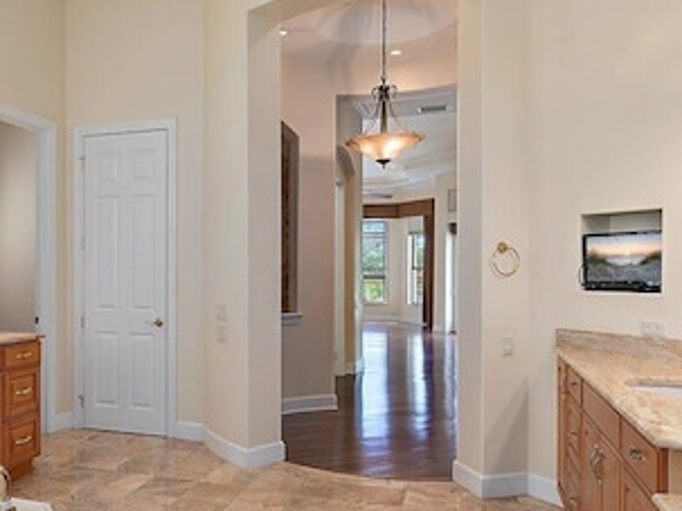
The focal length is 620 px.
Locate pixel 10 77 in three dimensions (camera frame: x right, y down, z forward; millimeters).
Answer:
(-2464, -1329, 4329)

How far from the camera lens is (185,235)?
4.74 metres

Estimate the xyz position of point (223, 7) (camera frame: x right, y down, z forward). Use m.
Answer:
(-0.87, -1.75, 4.49)

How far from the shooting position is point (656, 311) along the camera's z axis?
3.43m

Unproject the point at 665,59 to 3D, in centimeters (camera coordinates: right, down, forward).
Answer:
(148, -92, 344)

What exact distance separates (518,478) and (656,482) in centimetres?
218

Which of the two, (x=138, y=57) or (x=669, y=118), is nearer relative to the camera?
(x=669, y=118)

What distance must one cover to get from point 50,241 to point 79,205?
15.8 inches

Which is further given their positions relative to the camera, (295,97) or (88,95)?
(295,97)

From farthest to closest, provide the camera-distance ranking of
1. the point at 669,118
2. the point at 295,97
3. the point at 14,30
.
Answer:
the point at 295,97, the point at 14,30, the point at 669,118

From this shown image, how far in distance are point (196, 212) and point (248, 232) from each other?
0.74m

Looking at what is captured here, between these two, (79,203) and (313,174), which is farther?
(313,174)

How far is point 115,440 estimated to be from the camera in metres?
4.52

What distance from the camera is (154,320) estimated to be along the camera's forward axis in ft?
15.6

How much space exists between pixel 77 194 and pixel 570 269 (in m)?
3.63

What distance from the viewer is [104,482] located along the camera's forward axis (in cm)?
359

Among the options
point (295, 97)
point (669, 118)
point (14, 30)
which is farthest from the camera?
point (295, 97)

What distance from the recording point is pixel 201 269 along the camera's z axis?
4.71 meters

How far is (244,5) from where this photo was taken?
169 inches

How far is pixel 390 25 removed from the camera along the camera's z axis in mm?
5894

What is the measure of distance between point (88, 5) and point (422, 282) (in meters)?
10.8

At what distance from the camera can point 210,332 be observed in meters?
4.52

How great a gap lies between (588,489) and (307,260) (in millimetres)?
4009
